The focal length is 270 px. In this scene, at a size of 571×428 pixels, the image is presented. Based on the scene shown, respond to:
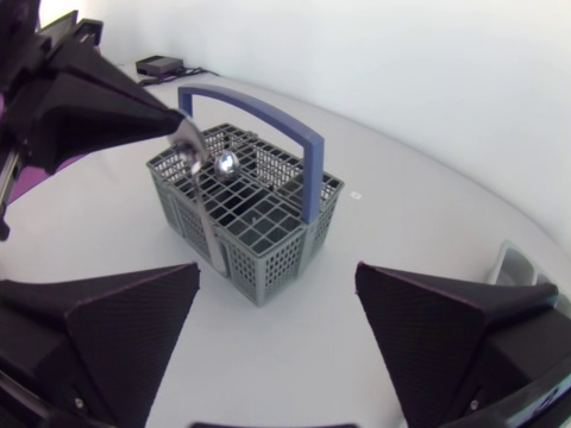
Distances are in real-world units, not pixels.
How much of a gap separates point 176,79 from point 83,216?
718 mm

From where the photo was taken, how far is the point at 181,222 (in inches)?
13.89

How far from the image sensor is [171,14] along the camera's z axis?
0.86 metres

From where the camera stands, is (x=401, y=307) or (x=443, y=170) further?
(x=443, y=170)

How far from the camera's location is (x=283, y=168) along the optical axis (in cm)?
34.2

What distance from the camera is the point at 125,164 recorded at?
1.673 feet

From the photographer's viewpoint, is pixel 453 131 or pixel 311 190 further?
pixel 453 131

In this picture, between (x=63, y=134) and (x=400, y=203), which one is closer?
(x=63, y=134)

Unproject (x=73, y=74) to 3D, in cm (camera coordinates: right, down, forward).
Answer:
(-11.4, -7.3, 9.6)

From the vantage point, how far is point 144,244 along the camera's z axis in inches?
14.83

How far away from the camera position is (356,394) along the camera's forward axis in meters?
0.25

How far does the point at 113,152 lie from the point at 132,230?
27.5 cm

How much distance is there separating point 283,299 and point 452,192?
439 millimetres

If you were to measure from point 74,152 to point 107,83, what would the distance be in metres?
0.04

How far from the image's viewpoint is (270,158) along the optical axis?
345 mm

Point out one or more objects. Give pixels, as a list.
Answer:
- utensil (199, 192)

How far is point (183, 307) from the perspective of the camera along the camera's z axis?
0.09 metres

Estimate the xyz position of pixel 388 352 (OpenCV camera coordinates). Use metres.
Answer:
(0.035, 0.047, 0.078)
